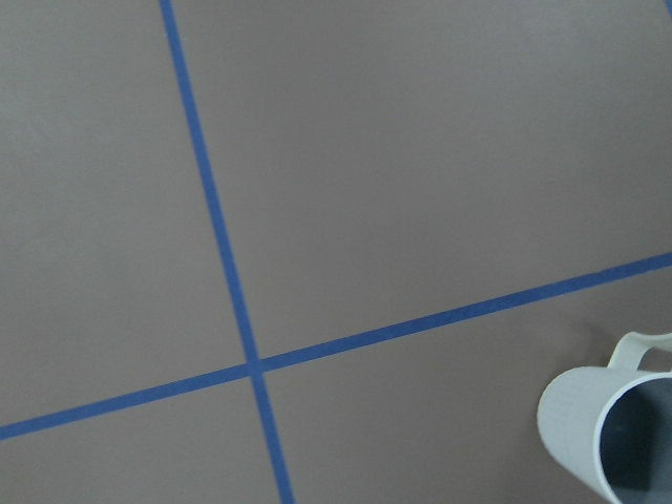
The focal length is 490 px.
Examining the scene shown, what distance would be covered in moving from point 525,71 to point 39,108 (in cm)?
40.3

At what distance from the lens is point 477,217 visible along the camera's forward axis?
0.375 m

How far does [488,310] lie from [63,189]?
0.351 m

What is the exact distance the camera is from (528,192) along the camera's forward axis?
37.6cm

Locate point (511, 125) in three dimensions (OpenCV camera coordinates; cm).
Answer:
(13.8, -10.2, 38.5)

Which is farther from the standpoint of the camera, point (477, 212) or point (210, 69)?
point (210, 69)

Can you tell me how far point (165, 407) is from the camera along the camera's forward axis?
0.367 meters

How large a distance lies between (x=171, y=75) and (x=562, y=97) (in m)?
0.318

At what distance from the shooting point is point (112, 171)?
0.398 meters

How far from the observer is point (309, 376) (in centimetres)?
36.5

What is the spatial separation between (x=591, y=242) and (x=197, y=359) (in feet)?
1.019

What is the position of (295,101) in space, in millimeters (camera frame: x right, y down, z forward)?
(-33, -125, 398)

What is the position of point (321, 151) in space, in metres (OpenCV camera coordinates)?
(-0.012, -0.082, 0.390)

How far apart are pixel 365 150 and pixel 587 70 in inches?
7.39

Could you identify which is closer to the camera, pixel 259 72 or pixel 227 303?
pixel 227 303

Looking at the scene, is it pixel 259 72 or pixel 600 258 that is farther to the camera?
pixel 259 72

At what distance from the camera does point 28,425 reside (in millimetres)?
371

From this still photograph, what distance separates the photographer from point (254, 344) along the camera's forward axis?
370mm

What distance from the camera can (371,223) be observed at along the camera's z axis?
379mm

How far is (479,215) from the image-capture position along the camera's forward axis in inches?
14.78

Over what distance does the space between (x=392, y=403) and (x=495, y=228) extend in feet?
0.502
